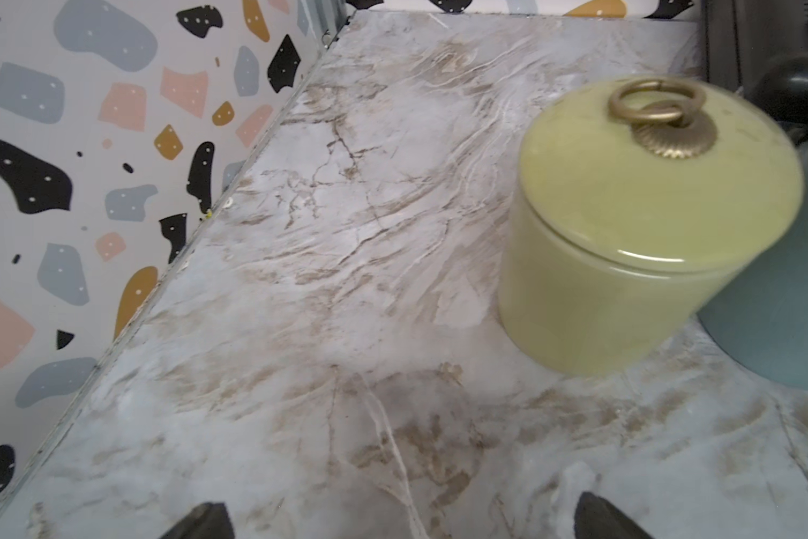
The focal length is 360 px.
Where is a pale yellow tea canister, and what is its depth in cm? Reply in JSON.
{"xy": [661, 191], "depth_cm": 10.2}
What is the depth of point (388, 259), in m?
0.221
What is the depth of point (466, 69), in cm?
30.6
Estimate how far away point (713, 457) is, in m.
0.149
